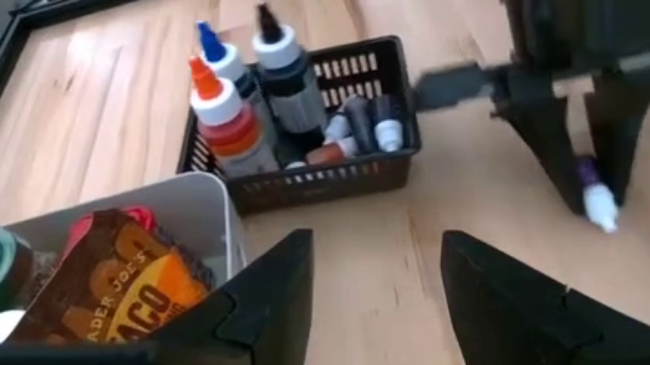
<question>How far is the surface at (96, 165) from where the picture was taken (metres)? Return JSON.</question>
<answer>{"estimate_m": 0.411}</answer>
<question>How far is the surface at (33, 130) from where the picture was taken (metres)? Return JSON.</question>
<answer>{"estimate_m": 0.463}</answer>
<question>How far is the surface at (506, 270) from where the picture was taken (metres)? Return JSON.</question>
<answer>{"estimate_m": 0.082}</answer>
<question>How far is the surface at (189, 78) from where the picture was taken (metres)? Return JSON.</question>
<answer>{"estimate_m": 0.455}</answer>
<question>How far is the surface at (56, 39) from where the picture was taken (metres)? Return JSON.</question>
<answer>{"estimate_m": 0.561}</answer>
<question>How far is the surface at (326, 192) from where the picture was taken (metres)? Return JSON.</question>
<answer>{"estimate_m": 0.312}</answer>
